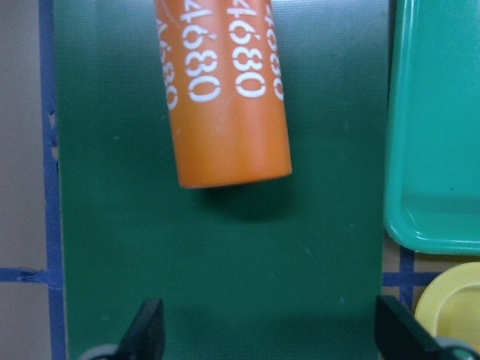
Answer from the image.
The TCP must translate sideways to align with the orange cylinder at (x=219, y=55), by 2 centimeters left.
